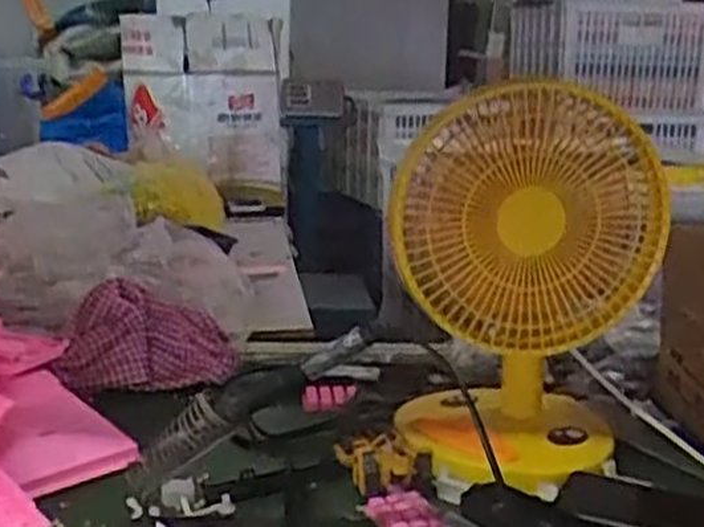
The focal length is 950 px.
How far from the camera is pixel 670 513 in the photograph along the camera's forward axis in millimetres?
726

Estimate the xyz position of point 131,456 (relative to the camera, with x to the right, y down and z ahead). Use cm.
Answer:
(-19.0, 16.6, 81.2)

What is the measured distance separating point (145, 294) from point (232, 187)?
907 mm

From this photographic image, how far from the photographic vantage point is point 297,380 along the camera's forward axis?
644 millimetres

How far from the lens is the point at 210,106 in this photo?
2072 mm

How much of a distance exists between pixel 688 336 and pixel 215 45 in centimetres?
136.2

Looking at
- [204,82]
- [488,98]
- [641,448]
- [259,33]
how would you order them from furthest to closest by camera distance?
1. [259,33]
2. [204,82]
3. [641,448]
4. [488,98]

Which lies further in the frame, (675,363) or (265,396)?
(675,363)

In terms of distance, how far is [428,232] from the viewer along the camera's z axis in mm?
738

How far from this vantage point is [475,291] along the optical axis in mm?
766

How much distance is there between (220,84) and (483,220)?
4.487 ft

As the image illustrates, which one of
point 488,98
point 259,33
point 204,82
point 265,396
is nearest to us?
point 265,396

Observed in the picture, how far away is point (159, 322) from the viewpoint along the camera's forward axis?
102.2cm

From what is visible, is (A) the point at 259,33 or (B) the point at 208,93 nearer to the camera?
(B) the point at 208,93

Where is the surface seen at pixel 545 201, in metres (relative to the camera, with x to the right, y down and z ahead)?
(0.153, -0.049, 0.752)

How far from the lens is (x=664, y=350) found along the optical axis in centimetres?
95.0

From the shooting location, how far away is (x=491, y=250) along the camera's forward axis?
75.8cm

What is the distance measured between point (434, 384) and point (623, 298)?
274mm

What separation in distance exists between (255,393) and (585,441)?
0.341 m

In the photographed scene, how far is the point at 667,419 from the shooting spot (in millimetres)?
903

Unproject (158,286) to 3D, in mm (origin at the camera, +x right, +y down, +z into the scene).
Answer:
(-229, 27, 1115)

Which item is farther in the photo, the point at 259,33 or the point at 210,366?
the point at 259,33

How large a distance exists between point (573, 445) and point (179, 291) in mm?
529
